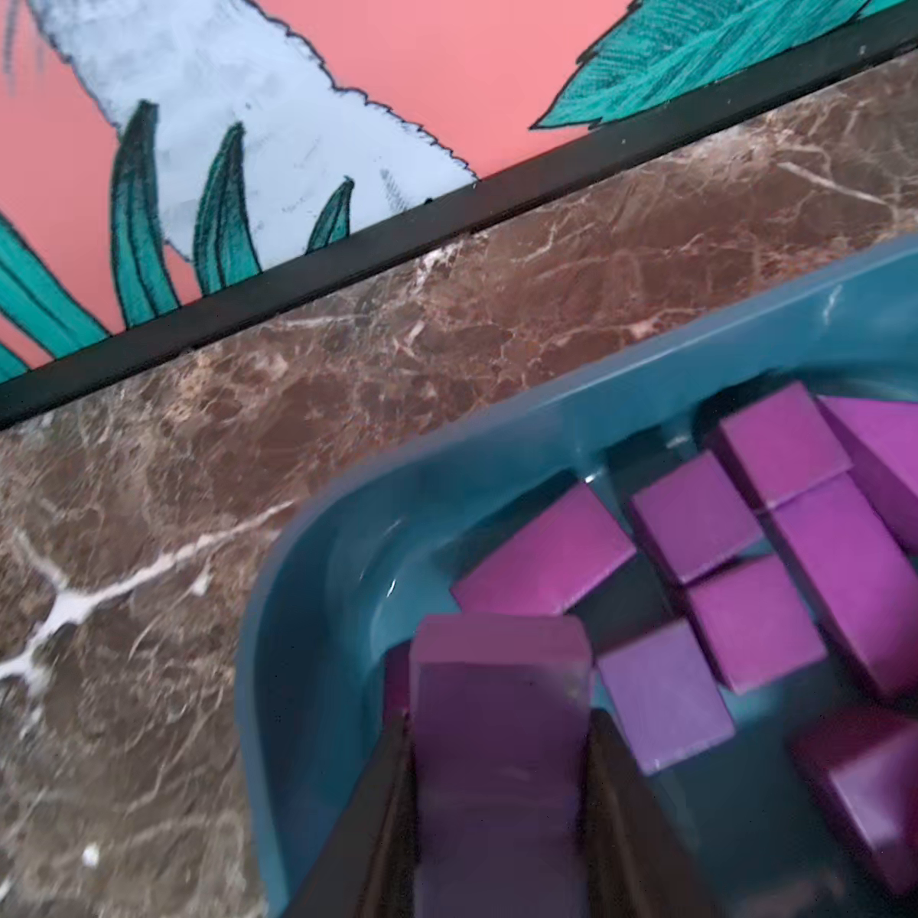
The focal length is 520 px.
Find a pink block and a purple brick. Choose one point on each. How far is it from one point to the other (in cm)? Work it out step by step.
Pink block: at (868, 760), depth ≈ 13.9 cm
Purple brick: at (568, 549), depth ≈ 17.4 cm
Gap across the image ≈ 9.0 cm
Depth gap = 17.4 − 13.9 = 3.5 cm
Total distance = √(gap across the image² + depth gap²) = √(9.0² + 3.5²) = 9.7 cm
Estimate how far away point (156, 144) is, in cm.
19.3
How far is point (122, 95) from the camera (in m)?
0.175
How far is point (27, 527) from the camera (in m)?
0.222
